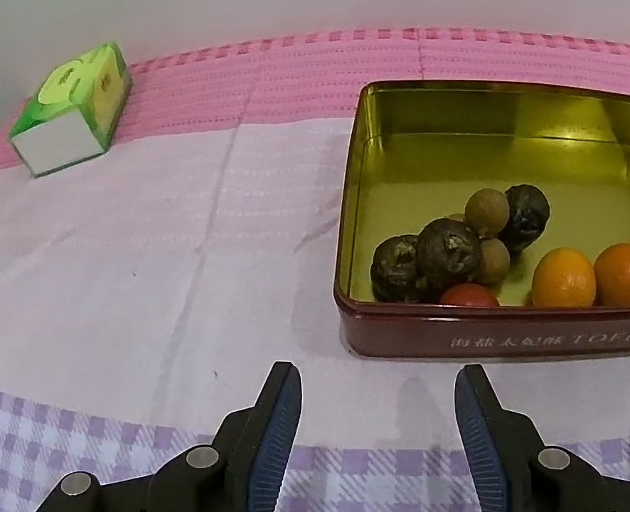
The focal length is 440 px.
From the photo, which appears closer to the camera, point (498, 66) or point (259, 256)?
point (259, 256)

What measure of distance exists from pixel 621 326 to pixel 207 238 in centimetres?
25.2

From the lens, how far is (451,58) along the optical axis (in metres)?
0.371

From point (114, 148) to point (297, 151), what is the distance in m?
0.192

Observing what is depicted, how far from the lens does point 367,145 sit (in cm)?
30.4

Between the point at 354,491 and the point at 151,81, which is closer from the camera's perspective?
the point at 354,491

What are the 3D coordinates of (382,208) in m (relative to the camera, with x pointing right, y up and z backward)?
(0.043, 0.030, -0.276)

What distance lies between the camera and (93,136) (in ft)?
1.196

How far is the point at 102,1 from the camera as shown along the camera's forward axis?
0.416 meters

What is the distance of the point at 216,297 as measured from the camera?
0.260 m

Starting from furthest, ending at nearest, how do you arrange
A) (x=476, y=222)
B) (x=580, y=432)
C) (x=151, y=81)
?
(x=151, y=81)
(x=476, y=222)
(x=580, y=432)

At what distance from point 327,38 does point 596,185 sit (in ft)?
1.008

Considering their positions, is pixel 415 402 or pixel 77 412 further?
pixel 77 412

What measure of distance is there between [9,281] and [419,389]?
33.6 cm

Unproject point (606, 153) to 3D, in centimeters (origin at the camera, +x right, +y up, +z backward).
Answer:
(21.9, 8.0, -27.2)

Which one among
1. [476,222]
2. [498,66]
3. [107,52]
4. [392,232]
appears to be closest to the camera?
[476,222]

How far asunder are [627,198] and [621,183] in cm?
1.5

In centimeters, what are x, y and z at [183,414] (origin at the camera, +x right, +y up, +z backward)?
(-7.3, -8.4, -21.9)

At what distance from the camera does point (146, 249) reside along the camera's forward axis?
0.295m

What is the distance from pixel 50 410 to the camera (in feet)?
0.765

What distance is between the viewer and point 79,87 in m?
0.350

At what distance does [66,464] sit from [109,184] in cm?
23.1

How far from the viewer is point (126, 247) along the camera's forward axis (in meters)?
0.301
